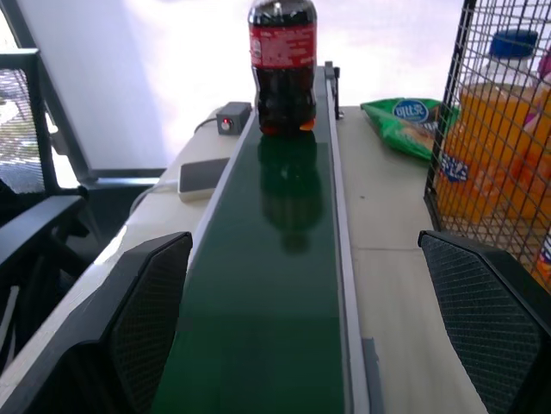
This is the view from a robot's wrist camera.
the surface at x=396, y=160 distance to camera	44.5 cm.
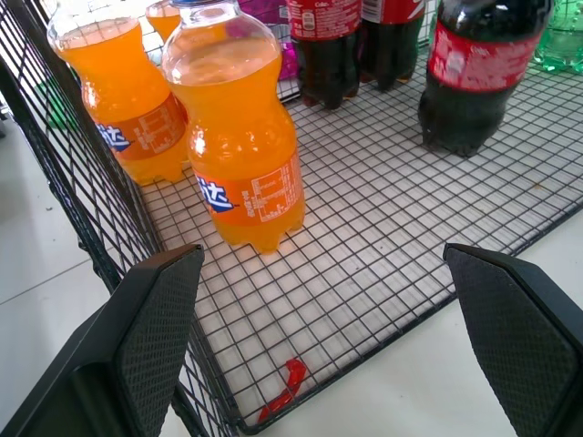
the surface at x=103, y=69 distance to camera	23.1 cm.
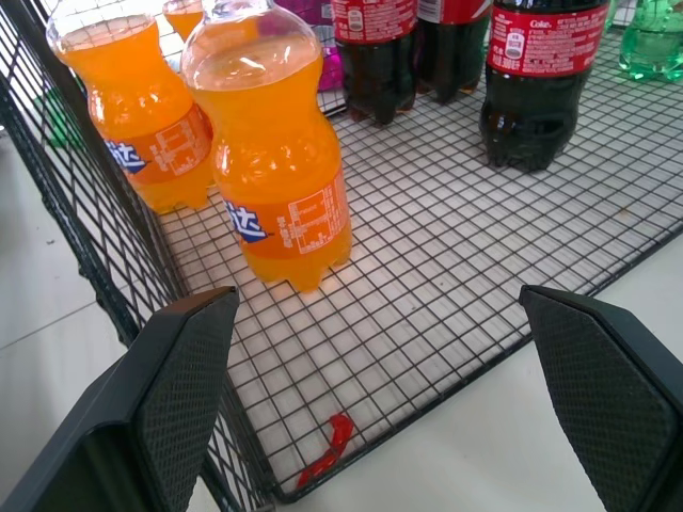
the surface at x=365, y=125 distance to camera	35.7 cm.
